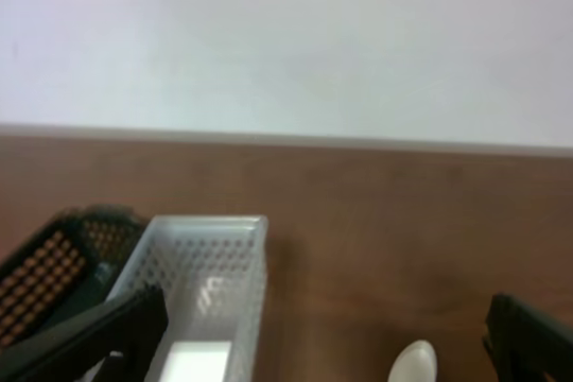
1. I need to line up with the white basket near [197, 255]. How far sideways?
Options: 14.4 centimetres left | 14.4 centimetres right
14.4 centimetres left
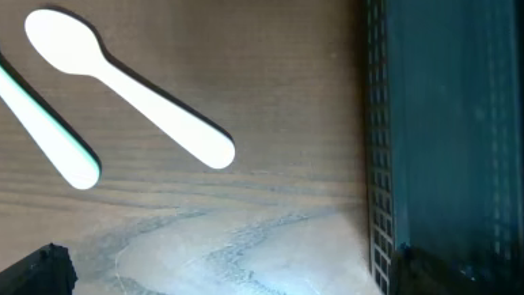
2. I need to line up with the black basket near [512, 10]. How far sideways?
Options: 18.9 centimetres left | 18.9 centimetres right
18.9 centimetres right
